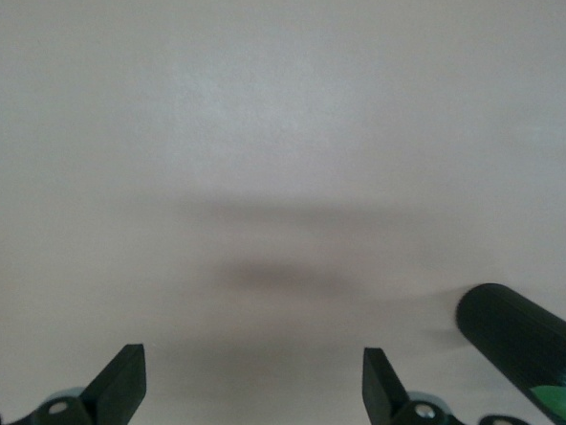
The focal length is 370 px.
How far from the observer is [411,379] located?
54.9 centimetres

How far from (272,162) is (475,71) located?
0.945 feet

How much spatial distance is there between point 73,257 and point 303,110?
0.366 m

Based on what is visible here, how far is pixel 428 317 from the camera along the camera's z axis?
0.534 m

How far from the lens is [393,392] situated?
114 millimetres

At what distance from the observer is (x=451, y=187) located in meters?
0.504

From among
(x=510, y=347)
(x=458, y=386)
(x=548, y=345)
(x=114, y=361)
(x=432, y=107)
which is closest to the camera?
(x=114, y=361)

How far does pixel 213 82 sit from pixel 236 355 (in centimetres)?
37.6

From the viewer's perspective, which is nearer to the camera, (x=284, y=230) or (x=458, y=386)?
(x=284, y=230)

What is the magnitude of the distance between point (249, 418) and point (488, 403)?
368 millimetres

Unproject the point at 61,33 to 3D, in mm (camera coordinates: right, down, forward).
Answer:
(-271, -218, 451)

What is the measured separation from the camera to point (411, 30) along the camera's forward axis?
1.537 feet

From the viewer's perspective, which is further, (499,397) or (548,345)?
(499,397)

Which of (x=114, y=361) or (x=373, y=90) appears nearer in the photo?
(x=114, y=361)

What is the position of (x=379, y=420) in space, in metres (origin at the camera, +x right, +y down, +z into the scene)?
(0.033, 0.071, 0.125)

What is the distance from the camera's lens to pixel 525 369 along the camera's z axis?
0.390 m

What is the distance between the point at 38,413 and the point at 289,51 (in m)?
0.451

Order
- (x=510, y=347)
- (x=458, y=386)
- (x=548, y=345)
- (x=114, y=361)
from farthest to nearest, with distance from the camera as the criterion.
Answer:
(x=458, y=386) > (x=510, y=347) > (x=548, y=345) > (x=114, y=361)

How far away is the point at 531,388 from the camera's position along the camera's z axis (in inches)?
14.88

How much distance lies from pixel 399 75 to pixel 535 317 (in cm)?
33.5

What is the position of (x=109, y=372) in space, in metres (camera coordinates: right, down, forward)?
(-0.060, 0.055, 0.125)

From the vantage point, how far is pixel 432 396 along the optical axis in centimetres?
55.4

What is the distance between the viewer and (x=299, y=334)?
0.529 metres
